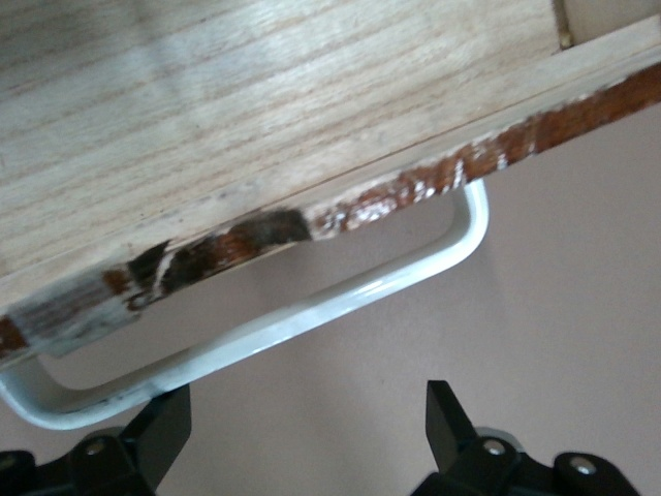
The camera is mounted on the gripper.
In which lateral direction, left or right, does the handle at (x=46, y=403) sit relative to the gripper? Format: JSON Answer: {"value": "left"}
